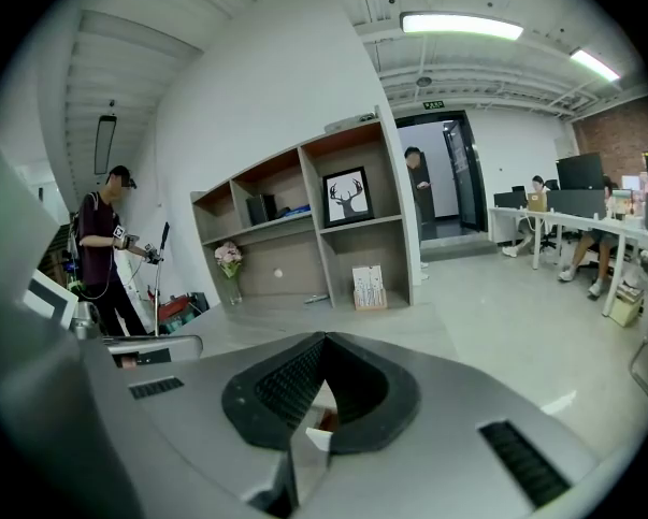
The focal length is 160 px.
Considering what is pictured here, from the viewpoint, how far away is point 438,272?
6.604ft

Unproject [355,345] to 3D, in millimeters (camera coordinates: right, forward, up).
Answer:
(18, 87, -50)

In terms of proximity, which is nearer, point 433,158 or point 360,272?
point 360,272

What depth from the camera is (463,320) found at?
1.088m

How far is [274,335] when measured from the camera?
46.9cm

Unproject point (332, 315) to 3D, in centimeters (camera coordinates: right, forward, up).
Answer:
(2.8, 52.1, -18.5)

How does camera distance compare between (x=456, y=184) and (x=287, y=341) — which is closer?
(x=287, y=341)

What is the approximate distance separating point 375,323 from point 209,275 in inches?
44.99

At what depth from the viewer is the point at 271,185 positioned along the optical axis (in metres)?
0.639

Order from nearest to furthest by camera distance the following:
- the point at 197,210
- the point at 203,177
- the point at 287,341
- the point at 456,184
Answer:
1. the point at 287,341
2. the point at 197,210
3. the point at 203,177
4. the point at 456,184

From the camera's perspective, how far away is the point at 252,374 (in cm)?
5.9

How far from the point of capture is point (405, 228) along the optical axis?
1.347ft

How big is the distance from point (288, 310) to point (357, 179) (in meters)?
0.541

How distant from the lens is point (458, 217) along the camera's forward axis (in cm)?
296.1

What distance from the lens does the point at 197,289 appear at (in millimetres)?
1180

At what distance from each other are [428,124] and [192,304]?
4928 mm

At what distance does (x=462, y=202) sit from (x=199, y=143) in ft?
14.039

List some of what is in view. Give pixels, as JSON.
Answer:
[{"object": "stand", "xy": [157, 289]}]
